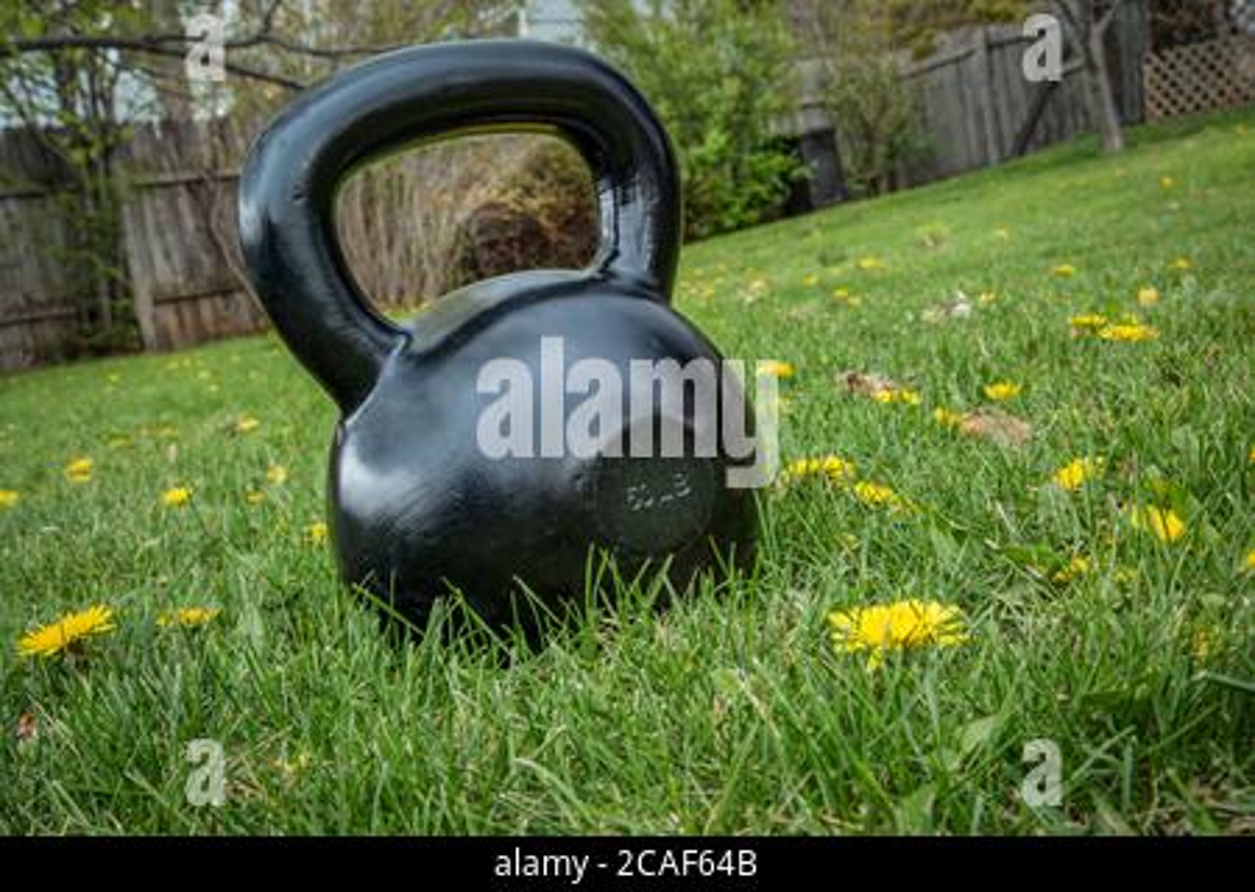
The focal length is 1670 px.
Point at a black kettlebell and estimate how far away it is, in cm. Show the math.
Position in the image: (503, 321)
Edge pixels: (391, 54), (575, 595)
Size in the image = sqrt((575 - 391)^2 + (595 - 54)^2) = 571 px
Real size: about 26.1 cm
Depth = focal length * real size / size in the image = 1670 * 26.1 / 571 = 76.3 cm
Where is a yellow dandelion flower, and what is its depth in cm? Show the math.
Position in the image: (896, 628)
Edge pixels: (832, 634), (963, 623)
Size in the image = sqrt((963 - 832)^2 + (634 - 623)^2) = 131 px
Real size: about 5.3 cm
Depth = focal length * real size / size in the image = 1670 * 5.3 / 131 = 67.6 cm
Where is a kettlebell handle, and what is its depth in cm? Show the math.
Position in the image: (436, 112)
Edge pixels: (241, 246), (648, 112)
Size in the image = sqrt((648 - 241)^2 + (246 - 112)^2) = 428 px
Real size: about 19.8 cm
Depth = focal length * real size / size in the image = 1670 * 19.8 / 428 = 77.3 cm
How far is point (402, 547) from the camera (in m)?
0.748
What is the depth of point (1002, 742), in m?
0.625
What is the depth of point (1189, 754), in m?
0.613
